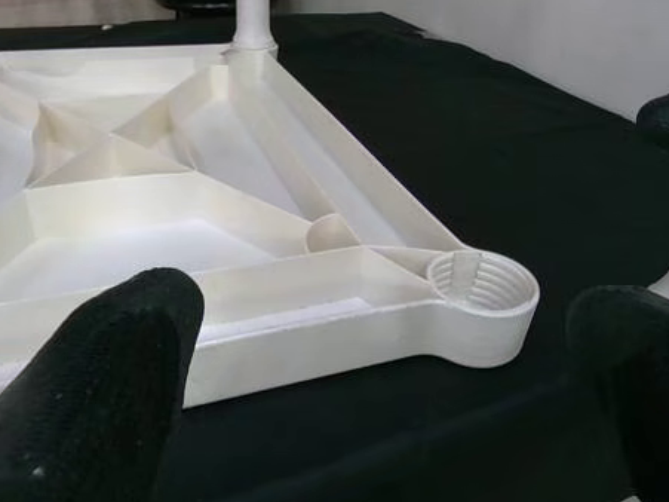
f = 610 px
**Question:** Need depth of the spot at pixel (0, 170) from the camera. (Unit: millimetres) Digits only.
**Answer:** 426

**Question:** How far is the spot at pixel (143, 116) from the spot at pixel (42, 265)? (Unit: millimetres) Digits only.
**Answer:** 172

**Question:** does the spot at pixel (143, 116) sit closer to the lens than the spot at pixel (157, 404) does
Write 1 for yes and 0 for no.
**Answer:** 0

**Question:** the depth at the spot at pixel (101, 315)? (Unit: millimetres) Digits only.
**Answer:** 77

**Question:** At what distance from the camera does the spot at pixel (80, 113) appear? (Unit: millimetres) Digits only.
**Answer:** 480

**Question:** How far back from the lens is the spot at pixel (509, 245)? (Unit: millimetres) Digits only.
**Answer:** 380

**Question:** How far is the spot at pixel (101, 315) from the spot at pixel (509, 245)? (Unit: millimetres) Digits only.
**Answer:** 334

